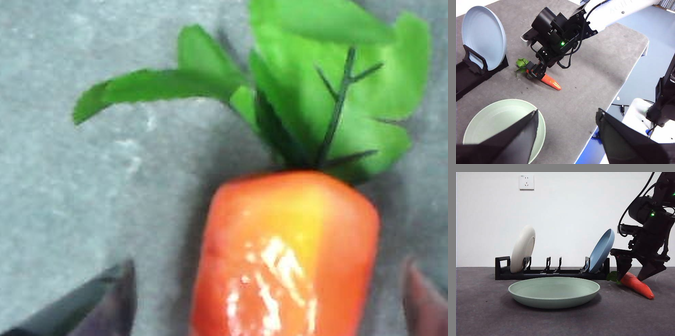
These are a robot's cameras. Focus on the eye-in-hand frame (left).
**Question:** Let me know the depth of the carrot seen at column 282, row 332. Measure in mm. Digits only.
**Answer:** 115

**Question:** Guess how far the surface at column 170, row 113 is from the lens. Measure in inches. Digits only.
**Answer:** 6.4

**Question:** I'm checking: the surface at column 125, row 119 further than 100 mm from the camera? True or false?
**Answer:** true

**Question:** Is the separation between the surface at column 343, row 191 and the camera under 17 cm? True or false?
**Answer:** true

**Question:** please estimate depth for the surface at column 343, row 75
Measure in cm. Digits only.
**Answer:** 12.7

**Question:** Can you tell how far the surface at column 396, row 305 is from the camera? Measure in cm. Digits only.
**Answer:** 14.4

